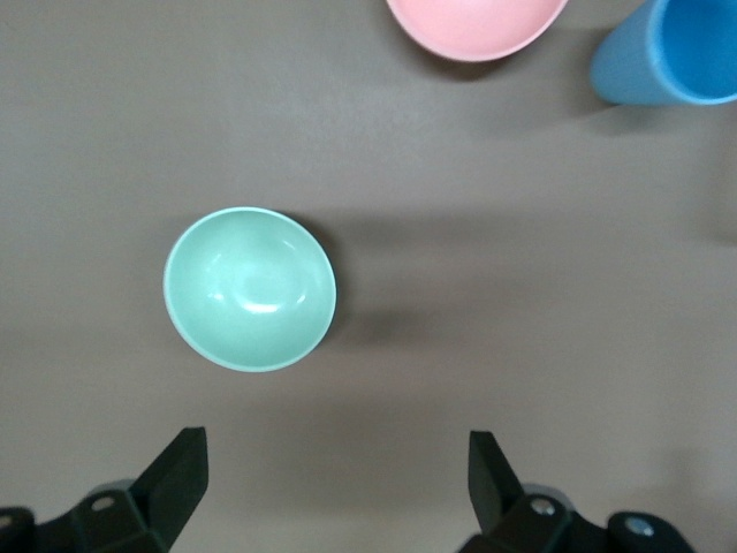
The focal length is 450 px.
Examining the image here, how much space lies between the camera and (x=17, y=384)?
43.1cm

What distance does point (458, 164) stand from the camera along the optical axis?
1.232 ft

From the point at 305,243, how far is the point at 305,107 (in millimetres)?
112

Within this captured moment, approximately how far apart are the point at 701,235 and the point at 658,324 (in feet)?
0.284

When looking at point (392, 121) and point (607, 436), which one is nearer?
point (392, 121)

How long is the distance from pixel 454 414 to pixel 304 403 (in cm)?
14.6

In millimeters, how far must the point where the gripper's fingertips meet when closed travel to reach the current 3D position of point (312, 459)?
314

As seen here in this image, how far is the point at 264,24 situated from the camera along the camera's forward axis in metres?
0.350

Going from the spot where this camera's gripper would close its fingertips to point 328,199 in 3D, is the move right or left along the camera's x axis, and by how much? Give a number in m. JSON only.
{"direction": "left", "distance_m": 0.026}

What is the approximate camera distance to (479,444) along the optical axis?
135 millimetres

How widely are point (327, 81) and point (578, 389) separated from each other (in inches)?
14.25

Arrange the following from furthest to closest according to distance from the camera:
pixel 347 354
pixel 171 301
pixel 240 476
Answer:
pixel 240 476 > pixel 347 354 > pixel 171 301

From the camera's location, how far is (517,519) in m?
0.100

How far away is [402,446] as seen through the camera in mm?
444

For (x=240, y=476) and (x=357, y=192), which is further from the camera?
(x=240, y=476)

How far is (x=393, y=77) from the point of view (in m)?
0.359

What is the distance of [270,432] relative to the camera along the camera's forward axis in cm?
44.2

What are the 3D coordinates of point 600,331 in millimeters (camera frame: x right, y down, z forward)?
(213, 49, 411)

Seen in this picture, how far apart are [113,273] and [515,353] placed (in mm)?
378

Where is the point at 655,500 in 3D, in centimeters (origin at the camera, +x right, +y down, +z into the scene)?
(29.5, 23.1, 45.8)

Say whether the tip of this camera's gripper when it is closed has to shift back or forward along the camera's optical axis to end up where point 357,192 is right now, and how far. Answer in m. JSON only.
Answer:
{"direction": "forward", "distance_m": 0.220}

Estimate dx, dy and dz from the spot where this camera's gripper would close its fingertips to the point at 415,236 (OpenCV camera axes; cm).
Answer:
(4.9, -9.6, 22.8)

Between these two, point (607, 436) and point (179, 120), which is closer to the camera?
point (179, 120)

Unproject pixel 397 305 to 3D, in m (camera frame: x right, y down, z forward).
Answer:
(0.024, 0.025, 0.408)

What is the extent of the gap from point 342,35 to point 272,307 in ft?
0.771

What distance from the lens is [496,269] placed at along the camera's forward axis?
15.66 inches

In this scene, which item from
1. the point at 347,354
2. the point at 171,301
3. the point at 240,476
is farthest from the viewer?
the point at 240,476
